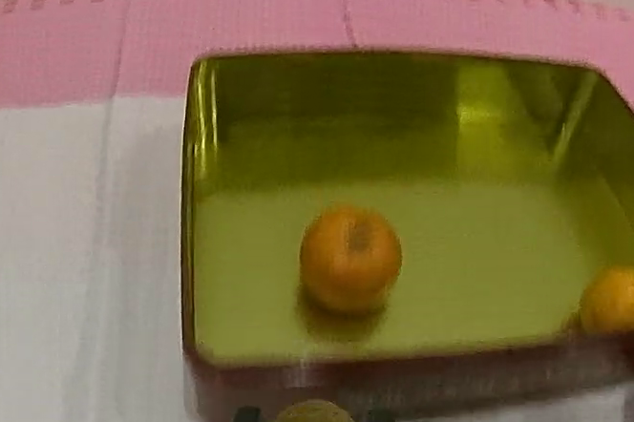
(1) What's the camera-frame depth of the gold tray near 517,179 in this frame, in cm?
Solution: Depth: 29.7 cm.
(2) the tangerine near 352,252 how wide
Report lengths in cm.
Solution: Somewhere near 4.0 cm.
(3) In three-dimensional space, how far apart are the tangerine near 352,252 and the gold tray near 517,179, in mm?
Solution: Best guess: 130 mm.
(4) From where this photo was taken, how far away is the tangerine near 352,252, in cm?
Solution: Its depth is about 21.7 cm.
